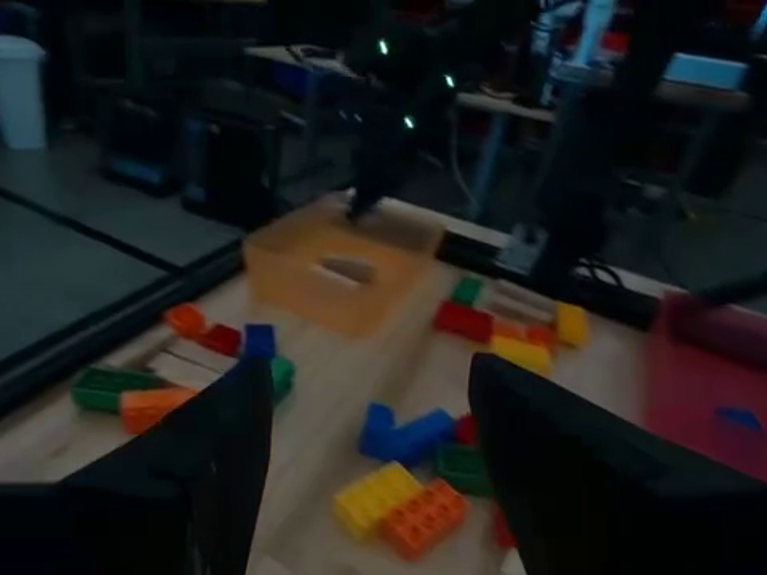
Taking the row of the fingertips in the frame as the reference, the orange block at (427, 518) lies below it.
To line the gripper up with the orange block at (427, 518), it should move 6cm right and 23cm down.
